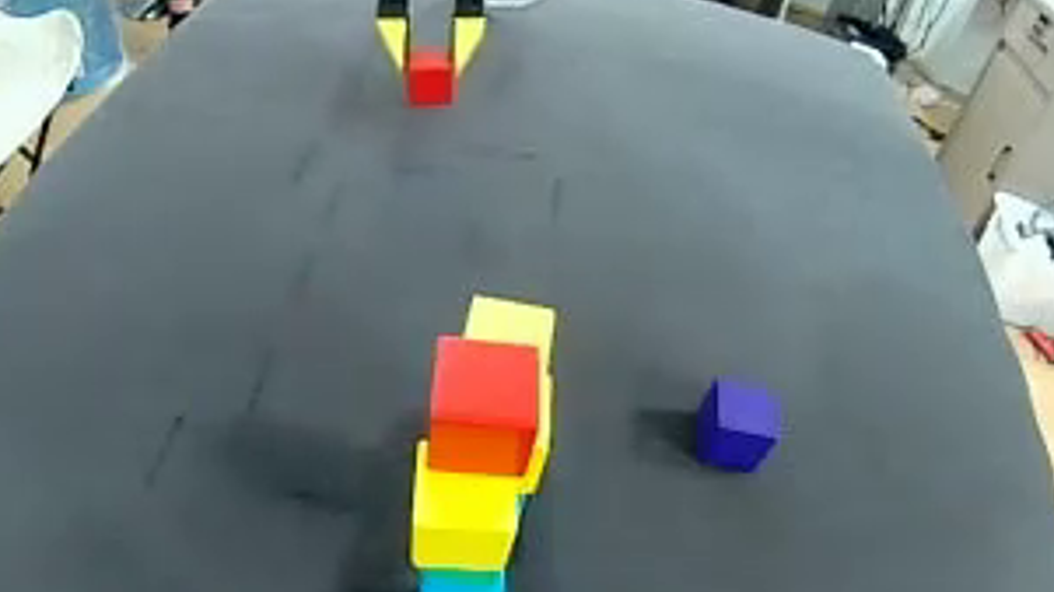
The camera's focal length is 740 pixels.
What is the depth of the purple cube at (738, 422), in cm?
35.0
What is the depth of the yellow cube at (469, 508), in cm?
22.0
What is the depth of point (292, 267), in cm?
39.1
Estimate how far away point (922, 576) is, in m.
0.317
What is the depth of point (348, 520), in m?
0.306
